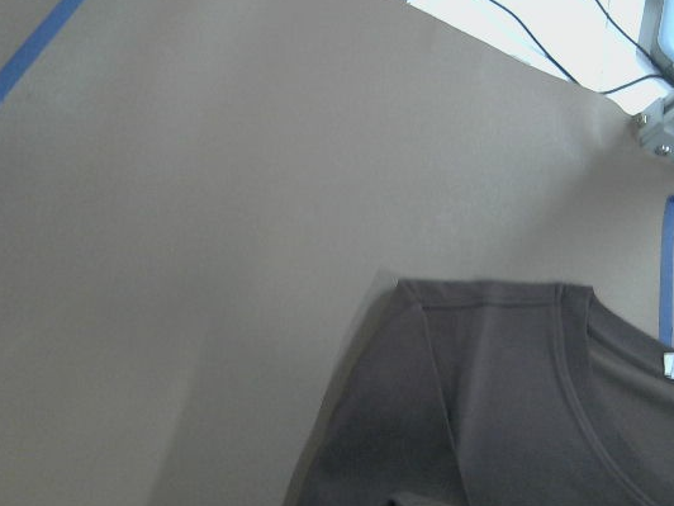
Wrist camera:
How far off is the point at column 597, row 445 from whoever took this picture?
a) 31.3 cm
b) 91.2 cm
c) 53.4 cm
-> a
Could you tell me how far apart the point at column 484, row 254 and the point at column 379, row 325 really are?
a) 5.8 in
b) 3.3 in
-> b
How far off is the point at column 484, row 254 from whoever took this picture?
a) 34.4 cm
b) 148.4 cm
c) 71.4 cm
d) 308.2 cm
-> a
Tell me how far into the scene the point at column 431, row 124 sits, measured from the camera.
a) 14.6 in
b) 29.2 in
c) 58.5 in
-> a
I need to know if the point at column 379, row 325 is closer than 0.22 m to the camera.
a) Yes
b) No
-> b
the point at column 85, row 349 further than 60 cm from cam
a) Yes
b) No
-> b
